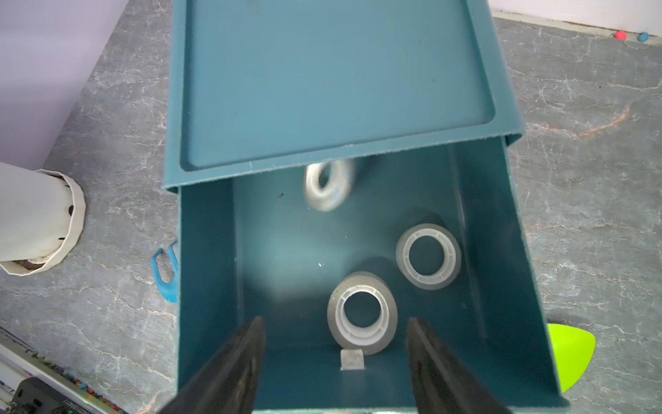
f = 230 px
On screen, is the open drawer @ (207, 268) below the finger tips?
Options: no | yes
no
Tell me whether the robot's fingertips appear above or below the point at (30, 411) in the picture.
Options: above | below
above
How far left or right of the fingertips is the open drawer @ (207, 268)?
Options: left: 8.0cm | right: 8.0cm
left: 8.0cm
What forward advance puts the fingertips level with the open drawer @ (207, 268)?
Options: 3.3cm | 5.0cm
5.0cm
